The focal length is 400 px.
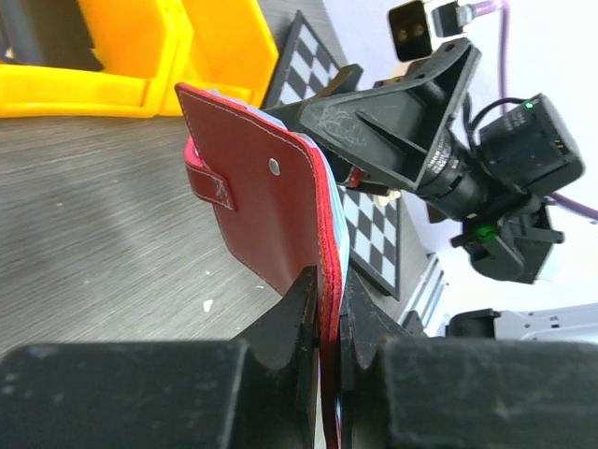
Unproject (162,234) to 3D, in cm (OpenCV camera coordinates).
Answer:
(-10.7, 0.8, 32.7)

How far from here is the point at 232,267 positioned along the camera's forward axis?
37.3cm

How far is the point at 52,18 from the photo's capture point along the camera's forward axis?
0.989 feet

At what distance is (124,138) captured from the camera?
0.325m

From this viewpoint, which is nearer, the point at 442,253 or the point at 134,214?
the point at 134,214

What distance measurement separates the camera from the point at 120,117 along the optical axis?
0.994 feet

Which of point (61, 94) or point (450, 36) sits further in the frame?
point (450, 36)

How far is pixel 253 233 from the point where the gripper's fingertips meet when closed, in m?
0.052

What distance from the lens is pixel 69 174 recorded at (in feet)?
0.934

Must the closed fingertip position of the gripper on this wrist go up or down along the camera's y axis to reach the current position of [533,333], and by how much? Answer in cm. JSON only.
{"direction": "down", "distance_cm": 10.7}

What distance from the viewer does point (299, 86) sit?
1.712ft

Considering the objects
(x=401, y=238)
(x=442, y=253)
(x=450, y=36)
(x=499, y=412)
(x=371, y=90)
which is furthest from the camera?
(x=442, y=253)

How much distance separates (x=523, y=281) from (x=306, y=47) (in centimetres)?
41.8

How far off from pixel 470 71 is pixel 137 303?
27.1 cm

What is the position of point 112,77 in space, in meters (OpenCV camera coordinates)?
(-0.122, -0.097, 0.276)

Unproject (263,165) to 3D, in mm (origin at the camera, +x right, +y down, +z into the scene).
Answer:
(-13, -23, 156)

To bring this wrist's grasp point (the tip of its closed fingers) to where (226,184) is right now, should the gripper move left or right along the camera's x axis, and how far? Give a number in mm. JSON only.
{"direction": "left", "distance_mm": 42}

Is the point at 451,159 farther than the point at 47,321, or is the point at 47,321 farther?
the point at 451,159

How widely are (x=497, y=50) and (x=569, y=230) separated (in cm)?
42.3

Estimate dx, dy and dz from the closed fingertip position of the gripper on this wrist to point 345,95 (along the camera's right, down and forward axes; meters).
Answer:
(0.016, -0.089, 0.069)

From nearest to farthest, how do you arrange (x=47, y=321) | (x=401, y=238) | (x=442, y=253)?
(x=47, y=321), (x=401, y=238), (x=442, y=253)

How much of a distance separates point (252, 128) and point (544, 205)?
30.3 centimetres

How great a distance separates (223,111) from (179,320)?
0.205 meters

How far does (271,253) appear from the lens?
18.3 centimetres

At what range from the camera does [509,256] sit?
0.326m

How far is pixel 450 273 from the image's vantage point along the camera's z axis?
0.807m

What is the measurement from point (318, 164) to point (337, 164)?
175mm
